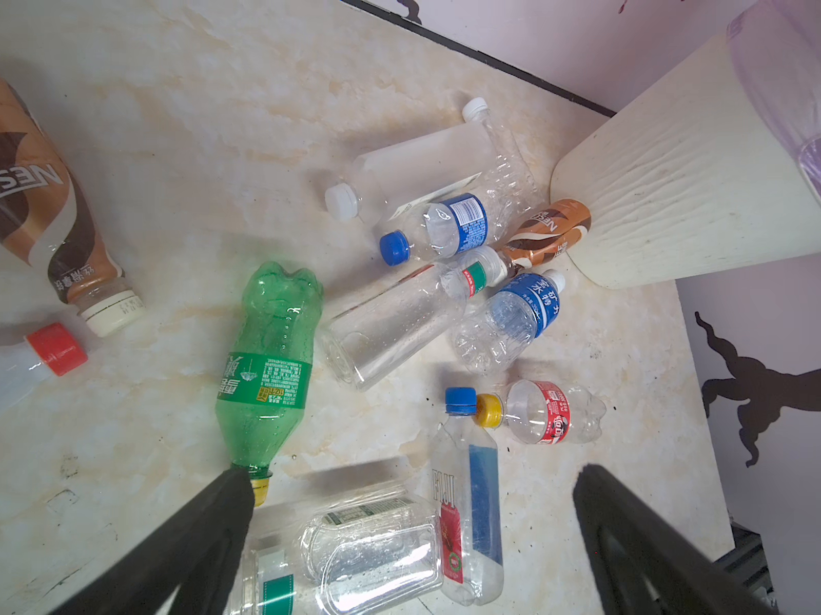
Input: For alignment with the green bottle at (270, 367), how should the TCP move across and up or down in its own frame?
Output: In the gripper's own frame, pointing the fingers straight at the green bottle at (270, 367) calls for a shift of 0.096 m to the left and 0.063 m down.
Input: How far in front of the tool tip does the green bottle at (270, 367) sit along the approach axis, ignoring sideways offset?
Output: Approx. 0.132 m.
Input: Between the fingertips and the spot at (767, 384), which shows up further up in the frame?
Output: The spot at (767, 384) is further up in the frame.
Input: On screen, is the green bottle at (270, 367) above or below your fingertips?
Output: In the shot, the green bottle at (270, 367) is above the fingertips.
